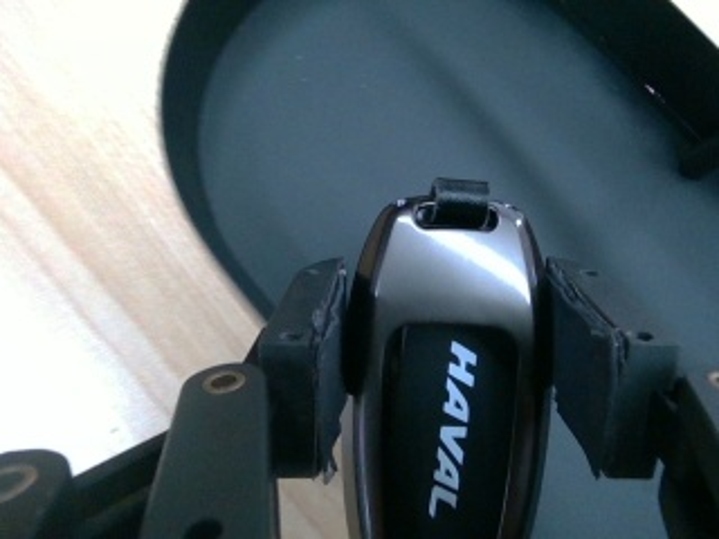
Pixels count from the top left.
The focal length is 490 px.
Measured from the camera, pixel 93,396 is 0.161 m away.
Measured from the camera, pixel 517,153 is 0.167 m away.
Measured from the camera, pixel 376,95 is 0.173 m away.
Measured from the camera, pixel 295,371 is 0.070 m away.
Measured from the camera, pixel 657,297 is 0.158 m away.
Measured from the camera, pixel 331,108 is 0.172 m away.
